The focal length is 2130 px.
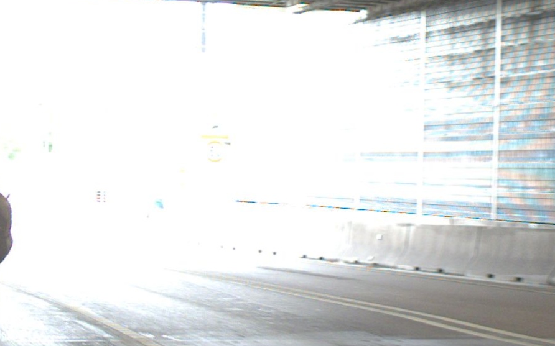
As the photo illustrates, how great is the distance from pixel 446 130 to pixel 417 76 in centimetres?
213

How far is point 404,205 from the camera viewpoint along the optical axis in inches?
1724

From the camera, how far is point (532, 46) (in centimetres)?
3717

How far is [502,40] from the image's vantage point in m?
38.7

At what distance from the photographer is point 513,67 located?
37997 mm

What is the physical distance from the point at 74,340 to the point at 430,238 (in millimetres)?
20017

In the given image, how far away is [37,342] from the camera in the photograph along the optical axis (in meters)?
18.5

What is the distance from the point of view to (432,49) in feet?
139

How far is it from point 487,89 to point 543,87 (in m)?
2.84

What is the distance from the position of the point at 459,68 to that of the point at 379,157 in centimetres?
523

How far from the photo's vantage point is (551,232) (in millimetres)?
32618

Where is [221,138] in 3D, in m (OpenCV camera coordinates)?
(-1.44, -0.89, 55.04)

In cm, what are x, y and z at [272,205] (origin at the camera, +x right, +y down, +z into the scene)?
(-12, 81, 5373)

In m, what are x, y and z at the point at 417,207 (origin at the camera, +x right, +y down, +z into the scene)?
(2.81, 0.68, 42.99)

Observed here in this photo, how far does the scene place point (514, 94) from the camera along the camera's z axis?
37966mm

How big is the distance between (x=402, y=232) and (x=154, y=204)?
2315 cm

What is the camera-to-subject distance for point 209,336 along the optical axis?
19.3m
